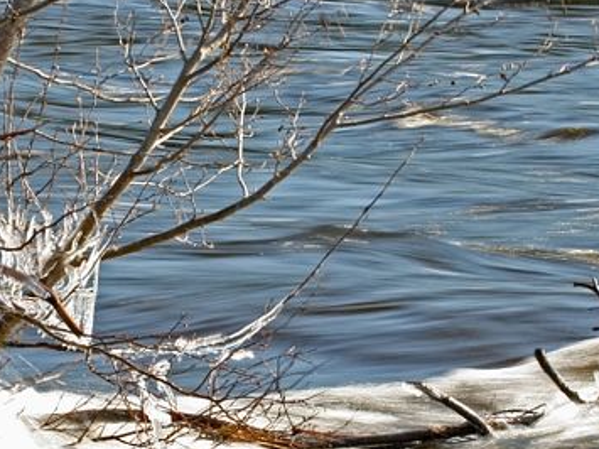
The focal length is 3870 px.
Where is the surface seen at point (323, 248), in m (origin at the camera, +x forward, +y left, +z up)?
(24.72, -0.15, -0.16)

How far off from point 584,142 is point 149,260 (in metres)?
13.4

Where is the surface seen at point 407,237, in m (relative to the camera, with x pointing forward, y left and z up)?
(25.58, -0.71, -0.08)

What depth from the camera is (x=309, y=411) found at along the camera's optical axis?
51.8ft

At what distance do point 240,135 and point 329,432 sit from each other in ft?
5.02

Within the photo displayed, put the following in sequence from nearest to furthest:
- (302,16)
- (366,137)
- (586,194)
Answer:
1. (302,16)
2. (586,194)
3. (366,137)

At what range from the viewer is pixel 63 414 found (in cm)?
1419

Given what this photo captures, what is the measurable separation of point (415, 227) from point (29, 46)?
2615cm

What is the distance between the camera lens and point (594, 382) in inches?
674

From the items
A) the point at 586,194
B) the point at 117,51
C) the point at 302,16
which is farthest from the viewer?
the point at 117,51

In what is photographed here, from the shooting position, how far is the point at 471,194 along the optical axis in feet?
97.9

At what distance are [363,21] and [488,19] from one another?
1994 mm

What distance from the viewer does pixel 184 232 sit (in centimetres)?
1385

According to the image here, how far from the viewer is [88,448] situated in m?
13.9

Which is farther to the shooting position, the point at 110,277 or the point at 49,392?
the point at 110,277

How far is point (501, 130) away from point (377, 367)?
1945 centimetres

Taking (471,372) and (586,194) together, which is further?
(586,194)

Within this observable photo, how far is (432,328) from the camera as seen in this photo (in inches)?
790

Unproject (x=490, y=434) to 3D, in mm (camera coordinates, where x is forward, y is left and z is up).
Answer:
(14949, -734, -810)

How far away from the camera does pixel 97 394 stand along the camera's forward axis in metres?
14.8

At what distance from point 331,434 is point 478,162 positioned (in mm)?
18856

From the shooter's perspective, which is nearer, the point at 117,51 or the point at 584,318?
the point at 584,318

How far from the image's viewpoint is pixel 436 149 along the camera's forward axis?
1376 inches
